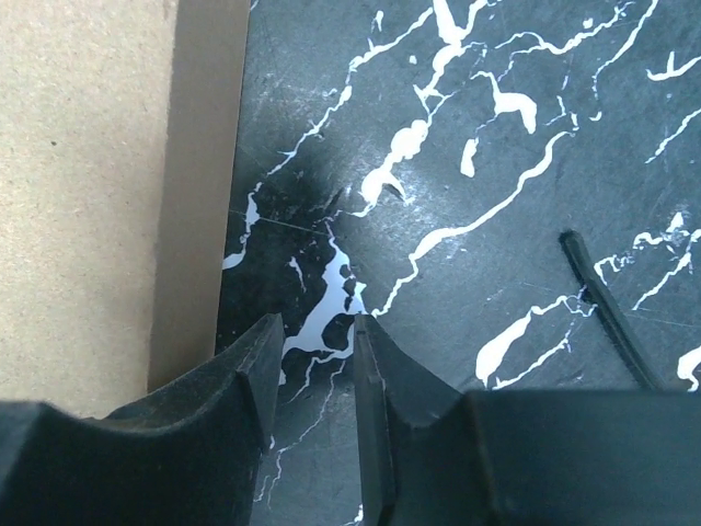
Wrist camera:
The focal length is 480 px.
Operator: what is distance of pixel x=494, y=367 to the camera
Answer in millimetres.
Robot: 162 millimetres
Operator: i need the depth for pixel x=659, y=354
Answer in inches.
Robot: 6.6 inches
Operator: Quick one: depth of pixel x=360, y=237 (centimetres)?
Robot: 14.9 centimetres
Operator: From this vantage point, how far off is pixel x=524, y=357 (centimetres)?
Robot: 16.3 centimetres
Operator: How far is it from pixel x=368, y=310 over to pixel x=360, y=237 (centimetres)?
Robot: 2.4 centimetres
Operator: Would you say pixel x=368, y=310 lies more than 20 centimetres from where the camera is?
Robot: nope
